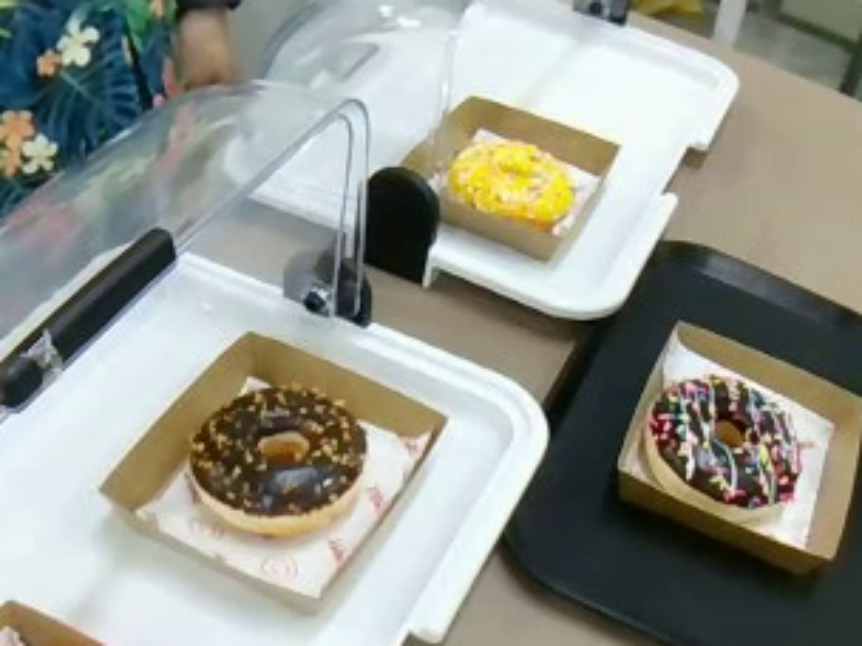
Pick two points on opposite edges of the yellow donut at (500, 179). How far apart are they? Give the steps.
Physical size ≈ 9.3 cm
Edge pixels: (451, 164), (574, 196)
Apparent size = √((574 − 451)² + (196 − 164)²) = 127 px
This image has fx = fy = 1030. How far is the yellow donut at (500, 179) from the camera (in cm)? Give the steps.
Depth = focal length × physical size ÷ apparent size = 1030 × 9.3 ÷ 127 = 75.4 cm
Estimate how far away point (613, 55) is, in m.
0.930
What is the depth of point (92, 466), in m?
0.551
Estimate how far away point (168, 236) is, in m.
0.368
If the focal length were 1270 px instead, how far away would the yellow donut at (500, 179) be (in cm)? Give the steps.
Depth = focal length × physical size ÷ apparent size = 1270 × 9.3 ÷ 127 = 93.0 cm
